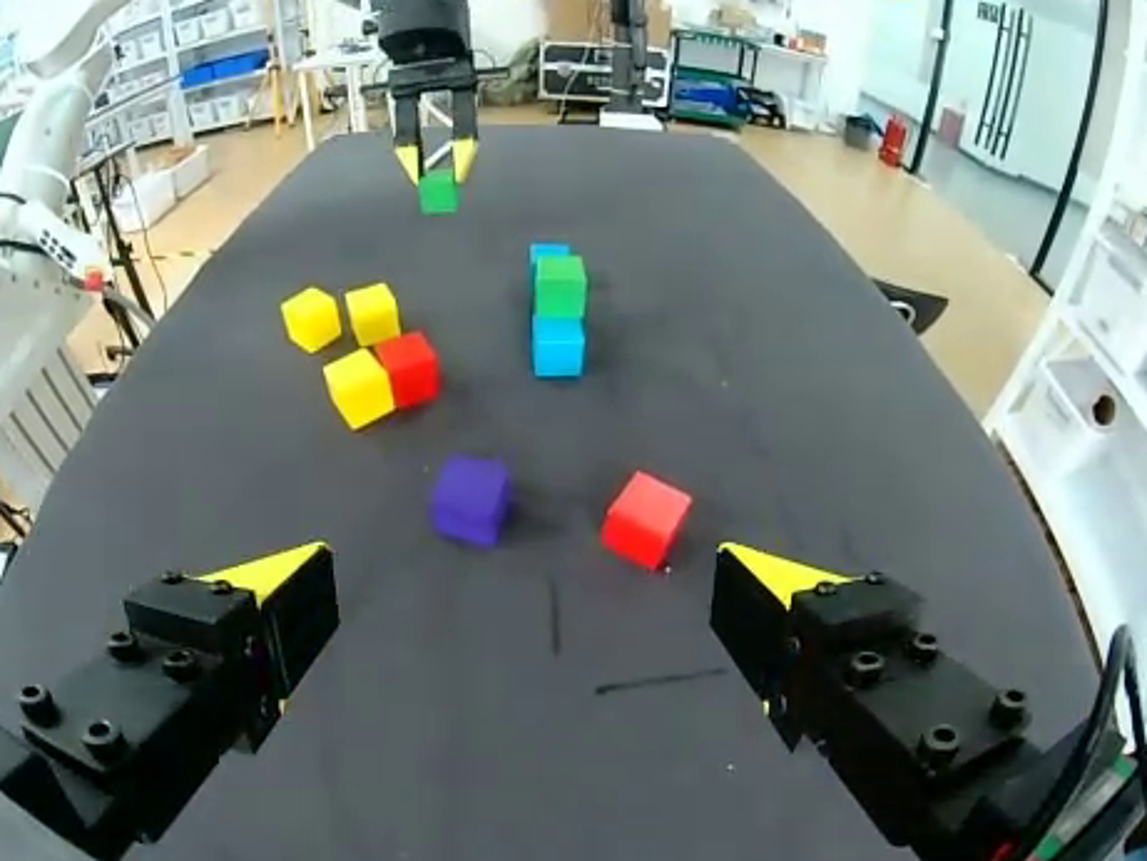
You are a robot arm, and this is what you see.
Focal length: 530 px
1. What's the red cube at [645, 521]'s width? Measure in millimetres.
About 33 mm
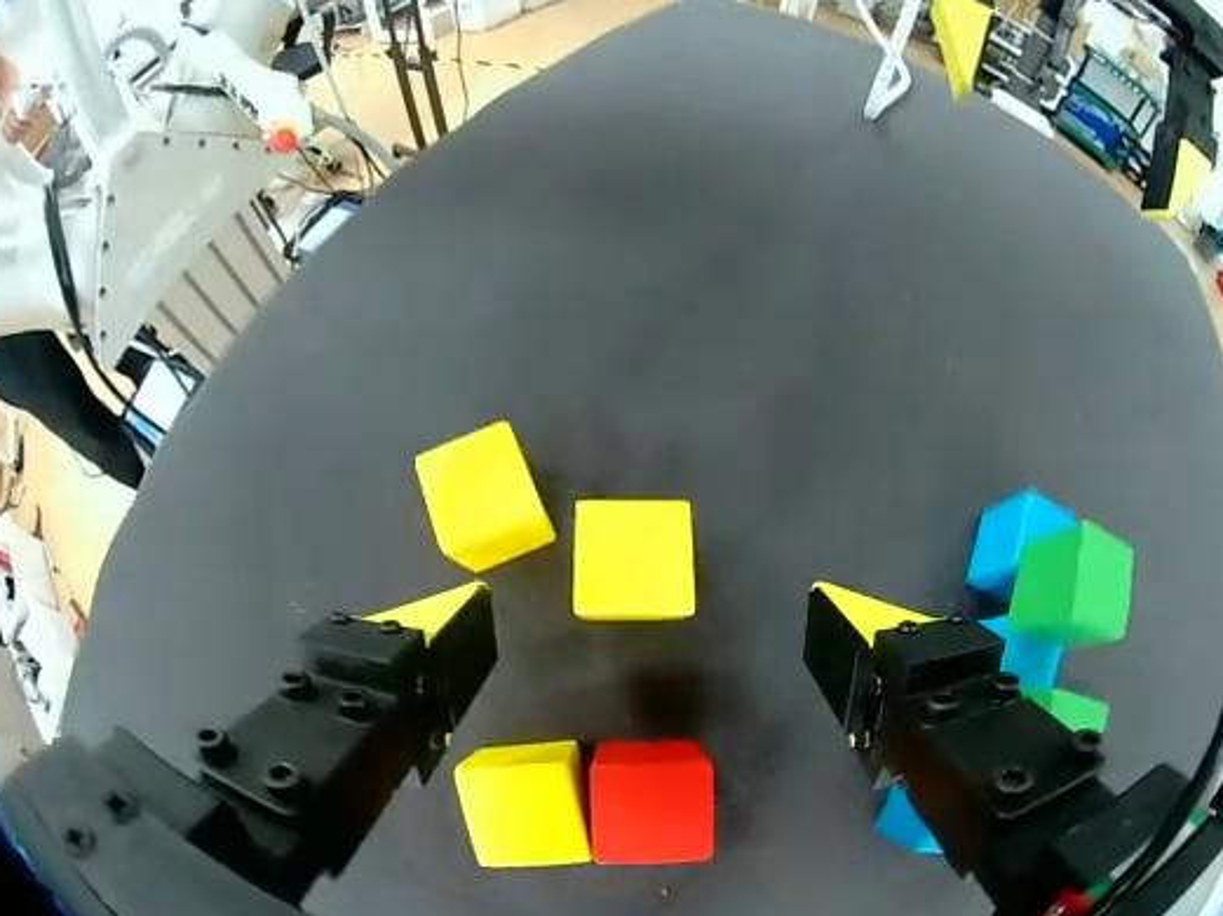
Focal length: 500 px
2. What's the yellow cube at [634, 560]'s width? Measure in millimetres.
About 29 mm
